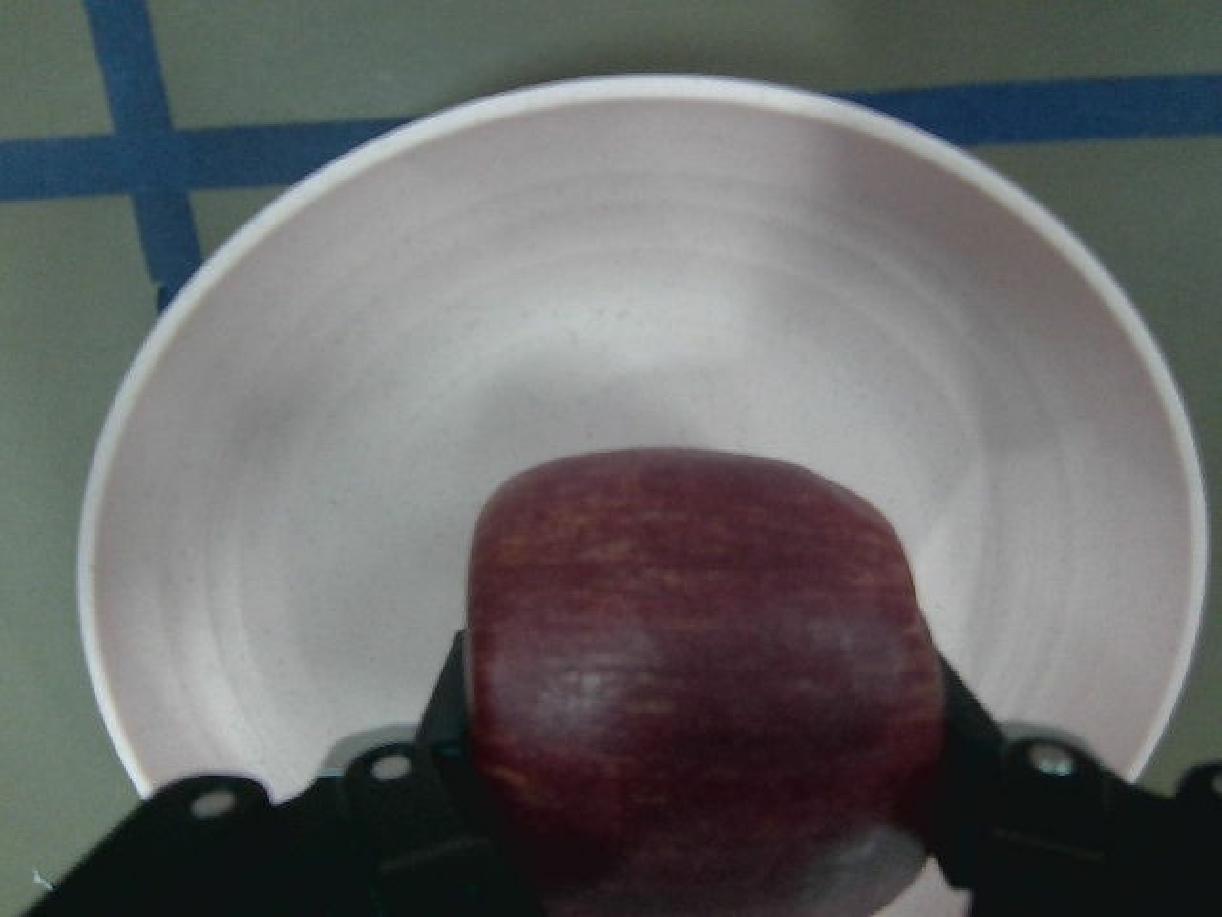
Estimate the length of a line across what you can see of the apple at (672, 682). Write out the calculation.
Physical span ≈ 6.3 cm
Edges: (468, 682), (940, 682)
Span in the image = 940 - 468 = 472 px
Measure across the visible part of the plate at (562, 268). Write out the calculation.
Physical span ≈ 17.1 cm
Edges: (99, 445), (1183, 418)
Span in the image = sqrt((1183 - 99)^2 + (445 - 418)^2) = 1084 px
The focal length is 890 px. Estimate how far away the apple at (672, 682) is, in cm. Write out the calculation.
Depth = focal length * physical span / span in the image = 890 * 6.3 / 472 = 11.9 cm
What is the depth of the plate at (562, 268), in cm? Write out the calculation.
Depth = focal length * physical span / span in the image = 890 * 17.1 / 1084 = 14.0 cm
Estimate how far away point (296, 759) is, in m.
0.188
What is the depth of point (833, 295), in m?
0.155
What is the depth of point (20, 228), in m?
0.154
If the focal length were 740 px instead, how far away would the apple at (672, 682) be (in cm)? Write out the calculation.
Depth = focal length * physical span / span in the image = 740 * 6.3 / 472 = 9.9 cm
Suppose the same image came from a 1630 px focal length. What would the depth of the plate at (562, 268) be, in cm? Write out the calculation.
Depth = focal length * physical span / span in the image = 1630 * 17.1 / 1084 = 25.7 cm
